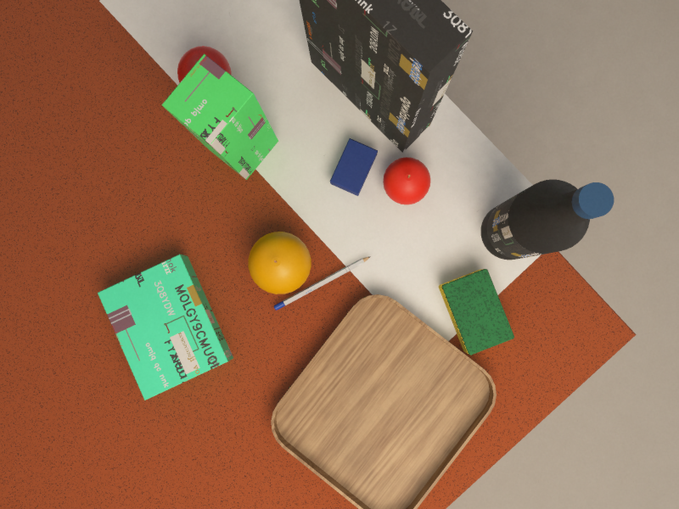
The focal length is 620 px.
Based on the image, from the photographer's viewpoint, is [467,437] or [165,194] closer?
[467,437]

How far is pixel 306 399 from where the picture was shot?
0.82 m

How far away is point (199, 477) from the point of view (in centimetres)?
82.2

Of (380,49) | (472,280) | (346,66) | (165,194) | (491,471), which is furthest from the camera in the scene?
(491,471)

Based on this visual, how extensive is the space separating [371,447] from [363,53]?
1.628ft

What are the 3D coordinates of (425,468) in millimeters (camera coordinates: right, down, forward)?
(113, 282, 810)

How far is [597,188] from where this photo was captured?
1.731ft

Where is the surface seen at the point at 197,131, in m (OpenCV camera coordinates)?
(-0.147, -0.126, 0.634)

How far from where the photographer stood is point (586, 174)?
156.7cm

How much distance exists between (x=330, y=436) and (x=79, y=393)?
1.131 feet

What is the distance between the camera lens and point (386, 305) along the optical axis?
82.3 cm

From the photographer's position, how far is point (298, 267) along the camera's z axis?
30.24 inches

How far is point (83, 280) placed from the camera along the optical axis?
33.11 inches

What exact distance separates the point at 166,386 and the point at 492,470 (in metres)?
1.02

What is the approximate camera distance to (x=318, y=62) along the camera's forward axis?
81.3cm

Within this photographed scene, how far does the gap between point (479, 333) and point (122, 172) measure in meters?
0.53

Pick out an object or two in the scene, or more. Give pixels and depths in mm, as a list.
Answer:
- bottle (544, 219): 605 mm
- box (387, 58): 583 mm
- block (353, 167): 812 mm
- sponge (476, 311): 783 mm
